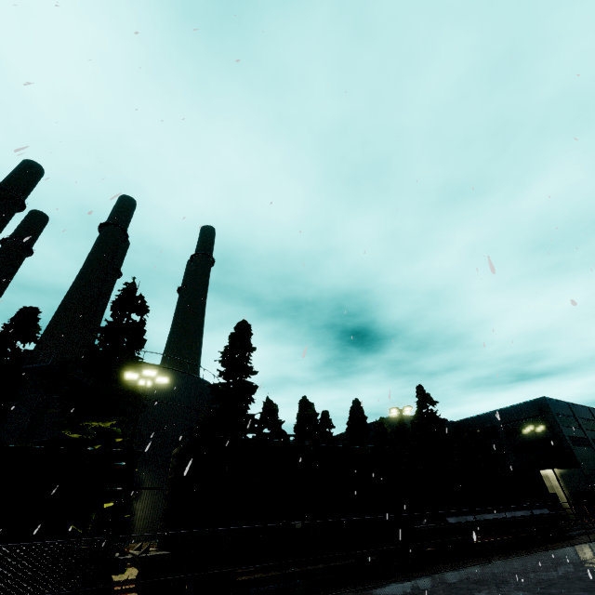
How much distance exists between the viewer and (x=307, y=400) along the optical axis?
46.5m

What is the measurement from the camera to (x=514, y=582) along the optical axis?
402 inches

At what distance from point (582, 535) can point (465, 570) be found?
618 inches

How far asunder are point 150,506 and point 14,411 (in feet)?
43.8

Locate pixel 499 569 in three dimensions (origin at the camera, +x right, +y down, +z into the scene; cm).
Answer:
(836, 1125, 1230)

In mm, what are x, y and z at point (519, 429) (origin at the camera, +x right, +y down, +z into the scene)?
(36311, 21543, 48719)

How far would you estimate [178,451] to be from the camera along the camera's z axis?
1245 centimetres

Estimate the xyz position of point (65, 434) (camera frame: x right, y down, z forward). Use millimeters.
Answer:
(-13486, 7973, 17297)

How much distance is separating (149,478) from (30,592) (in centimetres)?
1597

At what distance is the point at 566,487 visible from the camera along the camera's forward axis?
37.1 m

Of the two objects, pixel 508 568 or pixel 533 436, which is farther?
pixel 533 436

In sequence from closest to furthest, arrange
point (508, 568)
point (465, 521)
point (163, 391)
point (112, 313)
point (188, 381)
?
point (508, 568) → point (465, 521) → point (112, 313) → point (163, 391) → point (188, 381)

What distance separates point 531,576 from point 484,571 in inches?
73.4

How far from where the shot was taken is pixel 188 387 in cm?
2777

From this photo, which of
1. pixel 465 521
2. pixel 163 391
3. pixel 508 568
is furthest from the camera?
pixel 163 391

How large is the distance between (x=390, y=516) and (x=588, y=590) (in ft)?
20.3

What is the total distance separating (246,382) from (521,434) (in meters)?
48.5

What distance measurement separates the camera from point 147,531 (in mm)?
20750

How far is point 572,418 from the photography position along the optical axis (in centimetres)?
4847

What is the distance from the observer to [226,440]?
12.0m

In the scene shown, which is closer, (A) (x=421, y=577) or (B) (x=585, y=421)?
(A) (x=421, y=577)

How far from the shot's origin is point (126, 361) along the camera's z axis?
875 inches

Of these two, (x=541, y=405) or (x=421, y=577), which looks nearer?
(x=421, y=577)
